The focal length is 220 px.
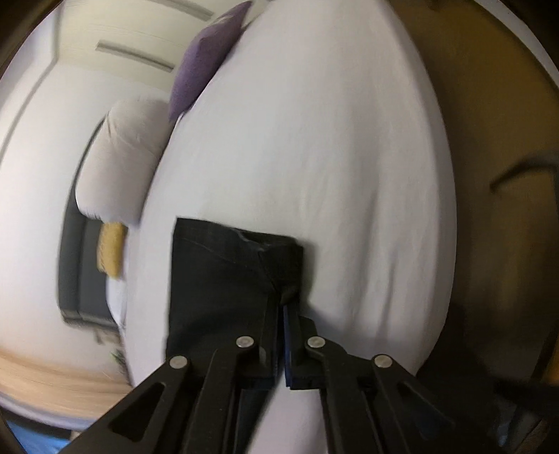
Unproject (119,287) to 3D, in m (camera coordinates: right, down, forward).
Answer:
(-1.090, 0.394, 1.150)

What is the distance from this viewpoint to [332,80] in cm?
13.2

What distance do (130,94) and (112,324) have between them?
2105 mm

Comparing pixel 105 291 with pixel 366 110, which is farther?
pixel 105 291

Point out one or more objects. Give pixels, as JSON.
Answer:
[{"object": "leg cuff", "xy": [235, 265]}, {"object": "purple cushion", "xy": [207, 68]}]

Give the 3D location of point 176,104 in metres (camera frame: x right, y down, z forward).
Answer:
(-0.320, -0.385, 0.549)

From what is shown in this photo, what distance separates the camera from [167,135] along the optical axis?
82.4 cm

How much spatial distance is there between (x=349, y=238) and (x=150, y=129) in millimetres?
975

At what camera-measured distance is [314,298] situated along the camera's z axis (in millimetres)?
106

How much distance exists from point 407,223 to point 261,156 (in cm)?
12.8

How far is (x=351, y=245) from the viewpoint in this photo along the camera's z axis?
0.318 ft

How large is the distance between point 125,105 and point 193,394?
105.5 cm

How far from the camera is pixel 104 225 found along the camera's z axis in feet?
4.01

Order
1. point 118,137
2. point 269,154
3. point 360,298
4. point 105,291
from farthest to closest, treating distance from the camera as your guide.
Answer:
point 105,291 → point 118,137 → point 269,154 → point 360,298

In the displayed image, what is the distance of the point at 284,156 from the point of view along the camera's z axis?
5.96 inches

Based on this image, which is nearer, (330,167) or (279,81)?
(330,167)

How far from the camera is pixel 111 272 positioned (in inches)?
43.28

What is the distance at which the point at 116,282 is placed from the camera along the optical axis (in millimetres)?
1162
